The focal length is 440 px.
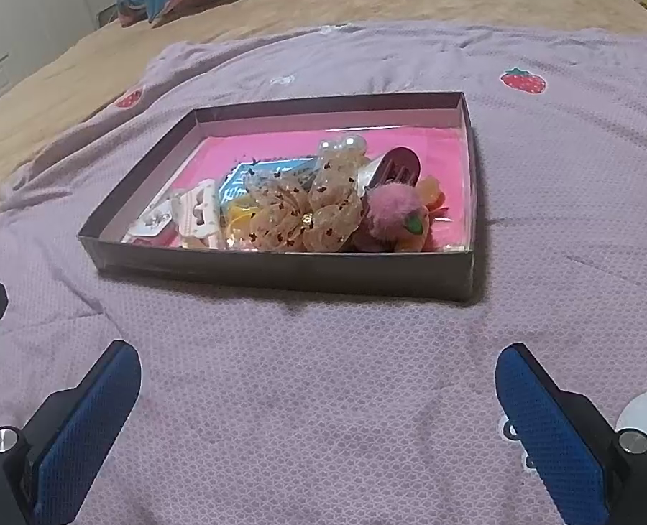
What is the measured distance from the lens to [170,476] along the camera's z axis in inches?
8.43

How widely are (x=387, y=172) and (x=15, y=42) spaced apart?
265.4 cm

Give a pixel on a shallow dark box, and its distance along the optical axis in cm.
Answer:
[277,273], 28.2 cm

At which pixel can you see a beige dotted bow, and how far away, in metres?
[308,206], 0.299 metres

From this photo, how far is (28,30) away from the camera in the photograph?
1908 mm

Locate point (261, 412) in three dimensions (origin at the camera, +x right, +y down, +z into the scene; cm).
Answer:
(-3.4, 8.4, 23.6)

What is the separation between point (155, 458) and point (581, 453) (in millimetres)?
225

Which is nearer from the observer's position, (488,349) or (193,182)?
(488,349)

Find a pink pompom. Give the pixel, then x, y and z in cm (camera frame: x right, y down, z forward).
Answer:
(390, 213), at (4.1, -3.0, 26.8)

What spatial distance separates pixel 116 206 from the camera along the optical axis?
36.9 cm

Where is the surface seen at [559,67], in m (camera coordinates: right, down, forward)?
(0.304, -0.243, 0.465)

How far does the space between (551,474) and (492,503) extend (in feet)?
0.40

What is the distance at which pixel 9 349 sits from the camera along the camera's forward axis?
11.84 inches

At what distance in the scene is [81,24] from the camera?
2.29 metres

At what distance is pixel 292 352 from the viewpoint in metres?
0.26

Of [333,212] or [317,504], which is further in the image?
[333,212]

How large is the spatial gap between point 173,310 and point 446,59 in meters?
0.46

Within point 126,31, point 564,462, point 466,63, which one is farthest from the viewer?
point 126,31

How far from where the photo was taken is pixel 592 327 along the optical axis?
22.3 centimetres

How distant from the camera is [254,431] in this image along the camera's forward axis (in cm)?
22.8
